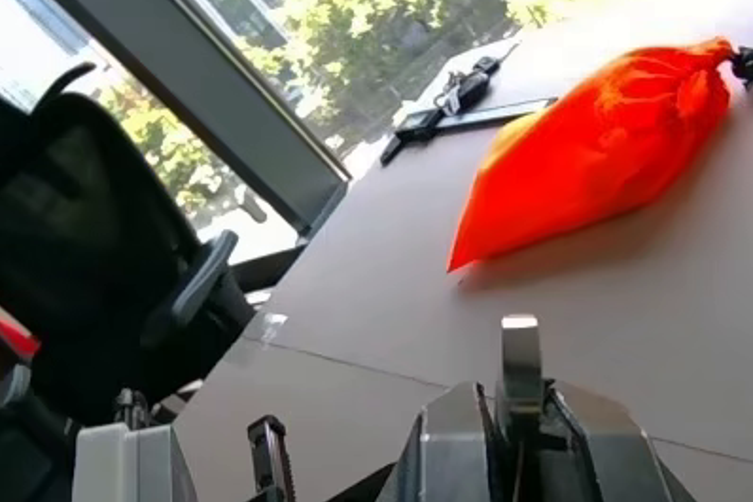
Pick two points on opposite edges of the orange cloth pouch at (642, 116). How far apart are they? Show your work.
Actual size: about 7.7 cm
Edges: (609, 62), (677, 174)
Size in pixels = sqrt((677 - 609)^2 + (174 - 62)^2) = 131 px
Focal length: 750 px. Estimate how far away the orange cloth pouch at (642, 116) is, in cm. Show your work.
Distance = focal length * actual size / size in pixels = 750 * 7.7 / 131 = 44.1 cm
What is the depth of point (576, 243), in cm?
47.4
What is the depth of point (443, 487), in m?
0.070
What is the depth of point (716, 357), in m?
0.347
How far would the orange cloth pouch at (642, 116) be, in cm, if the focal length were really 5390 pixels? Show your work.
Distance = focal length * actual size / size in pixels = 5390 * 7.7 / 131 = 316.8 cm
